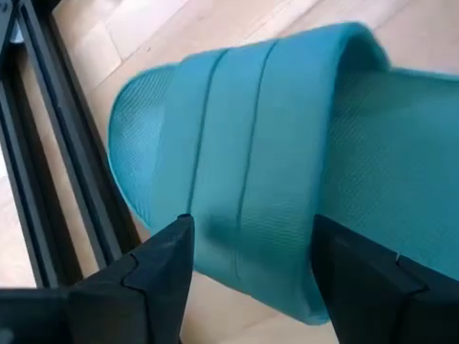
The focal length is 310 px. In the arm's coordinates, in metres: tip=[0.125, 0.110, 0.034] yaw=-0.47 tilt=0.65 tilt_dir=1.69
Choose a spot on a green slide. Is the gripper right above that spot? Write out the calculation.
Green slide: at (274, 132)
Going straight down, the gripper lands at: (243, 228)
Error right in the image ≈ 0.015 m
Error up in the image ≈ 0.031 m
Image right, in the arm's axes = (cos(yaw), sin(yaw)) = (cos(-0.47), sin(-0.47)) = (0.892, -0.453)
Image up, in the arm's axes = (-sin(yaw), cos(yaw)) = (0.453, 0.892)
Move = error right × image right + error up × image up = 0.015 × (0.892, -0.453) + 0.031 × (0.453, 0.892) = (0.027, 0.021) m
Goal = tip + move = (0.125, 0.110) + (0.027, 0.021) = (0.152, 0.131) m
Distance to move = √(0.027² + 0.021²) = 0.034 m
Lined up (within 0.02 m)? 0.034 ≥ 0.02, so no
